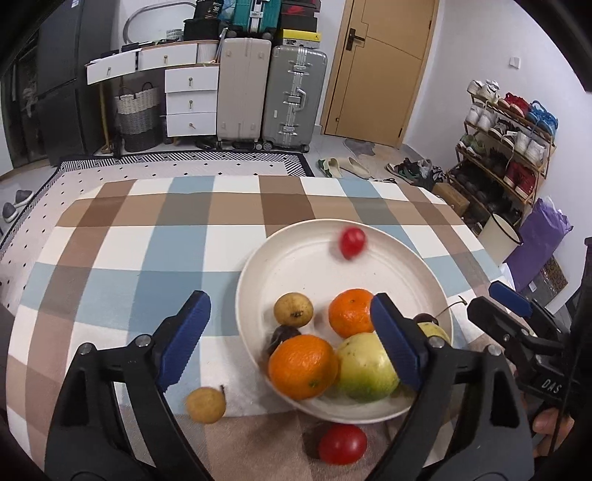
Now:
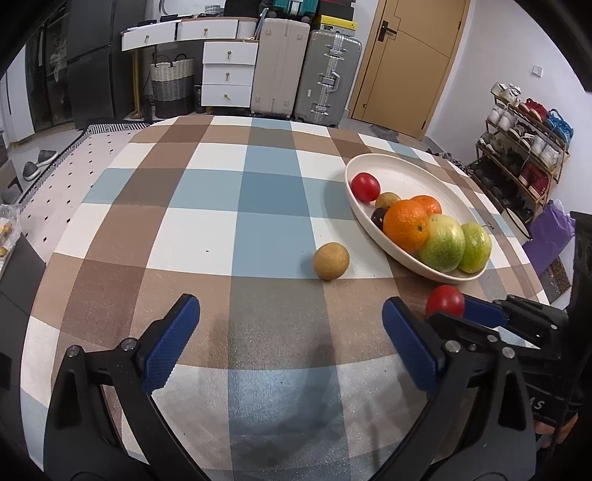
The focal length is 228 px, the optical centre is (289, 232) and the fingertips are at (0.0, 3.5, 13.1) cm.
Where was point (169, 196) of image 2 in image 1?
[77, 306]
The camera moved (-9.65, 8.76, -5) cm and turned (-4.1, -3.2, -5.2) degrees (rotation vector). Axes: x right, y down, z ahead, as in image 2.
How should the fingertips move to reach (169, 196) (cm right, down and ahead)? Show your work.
Same point in image 1: (77, 306)
Lens distortion: too large to triangulate
Depth ≈ 22.0 cm
Right of the camera ≈ -13.0 cm
Down from the camera ≈ -3.9 cm
Offset = (right, down, depth) - fingertips = (-13.0, -3.9, 22.0) - (0.0, 3.5, 13.1) = (-13.0, -7.4, 8.9) cm
Is that point where the fingertips would close? no
